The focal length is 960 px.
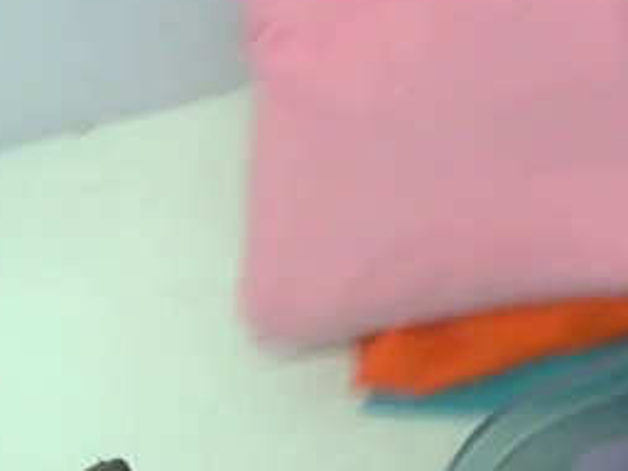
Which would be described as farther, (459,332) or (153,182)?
(153,182)

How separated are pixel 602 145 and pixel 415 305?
10.8 centimetres

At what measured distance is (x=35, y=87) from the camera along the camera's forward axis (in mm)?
566

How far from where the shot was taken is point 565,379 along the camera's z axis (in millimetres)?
373

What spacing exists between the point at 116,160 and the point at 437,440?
10.01 inches

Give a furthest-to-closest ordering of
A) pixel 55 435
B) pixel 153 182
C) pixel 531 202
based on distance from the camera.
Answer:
1. pixel 153 182
2. pixel 55 435
3. pixel 531 202

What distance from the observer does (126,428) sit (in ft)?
1.590

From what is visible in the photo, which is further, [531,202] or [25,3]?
[25,3]

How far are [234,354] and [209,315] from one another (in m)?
0.027

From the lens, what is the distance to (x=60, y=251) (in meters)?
0.550

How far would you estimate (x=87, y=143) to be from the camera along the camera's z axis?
0.583 meters

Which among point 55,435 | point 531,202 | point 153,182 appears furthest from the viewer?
point 153,182

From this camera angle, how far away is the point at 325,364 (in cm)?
47.5

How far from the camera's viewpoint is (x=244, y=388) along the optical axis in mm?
479

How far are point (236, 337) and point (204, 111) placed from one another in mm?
147

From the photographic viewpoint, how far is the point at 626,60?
1.454 feet

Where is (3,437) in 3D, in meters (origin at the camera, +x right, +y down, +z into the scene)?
(-0.158, 0.105, 0.499)

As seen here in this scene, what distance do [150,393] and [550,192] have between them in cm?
22.4

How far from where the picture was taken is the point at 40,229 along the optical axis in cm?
56.1

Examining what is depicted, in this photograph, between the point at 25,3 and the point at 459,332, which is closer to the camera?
the point at 459,332

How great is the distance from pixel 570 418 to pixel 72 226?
0.309 m

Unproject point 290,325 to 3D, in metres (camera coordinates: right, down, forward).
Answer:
(-0.010, 0.040, 0.422)

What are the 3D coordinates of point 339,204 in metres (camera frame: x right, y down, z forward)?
(0.012, -0.013, 0.437)
